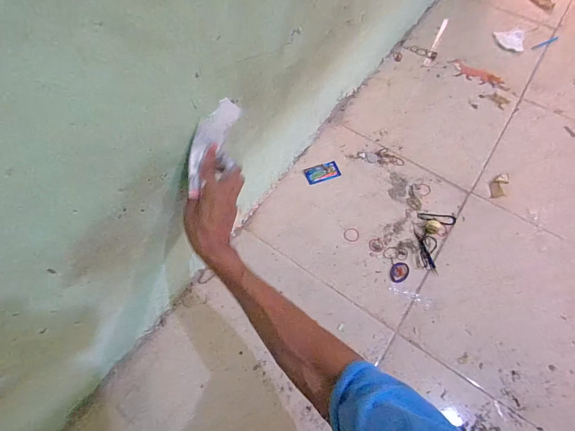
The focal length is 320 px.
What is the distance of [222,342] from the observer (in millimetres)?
616

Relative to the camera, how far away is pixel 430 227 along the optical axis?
0.75 meters

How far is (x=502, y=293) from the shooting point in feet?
2.21

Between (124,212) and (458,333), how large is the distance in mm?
632

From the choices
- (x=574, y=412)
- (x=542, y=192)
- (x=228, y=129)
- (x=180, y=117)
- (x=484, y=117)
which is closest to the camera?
(x=180, y=117)

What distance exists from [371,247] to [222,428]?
1.488ft

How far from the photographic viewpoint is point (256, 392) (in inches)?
22.89

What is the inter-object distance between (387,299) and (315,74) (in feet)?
1.60

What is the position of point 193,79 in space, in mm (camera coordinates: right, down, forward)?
(-111, -161, 384)

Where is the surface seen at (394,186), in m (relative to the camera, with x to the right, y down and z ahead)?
(0.263, -0.072, 0.800)

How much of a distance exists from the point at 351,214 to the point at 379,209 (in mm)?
73

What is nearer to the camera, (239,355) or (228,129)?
(228,129)

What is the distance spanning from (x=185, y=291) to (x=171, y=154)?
13.65 inches

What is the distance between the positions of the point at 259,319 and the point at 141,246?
0.20 m

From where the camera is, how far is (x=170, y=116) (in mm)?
388

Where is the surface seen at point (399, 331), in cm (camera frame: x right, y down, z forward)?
(22.1, 22.8, 64.2)

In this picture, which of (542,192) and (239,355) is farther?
(542,192)

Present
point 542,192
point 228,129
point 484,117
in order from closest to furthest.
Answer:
point 228,129
point 484,117
point 542,192

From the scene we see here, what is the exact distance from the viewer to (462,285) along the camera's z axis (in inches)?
27.57

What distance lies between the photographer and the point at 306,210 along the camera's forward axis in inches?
30.07

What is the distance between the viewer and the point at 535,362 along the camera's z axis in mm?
619

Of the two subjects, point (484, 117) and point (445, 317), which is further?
point (484, 117)

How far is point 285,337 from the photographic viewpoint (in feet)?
1.24
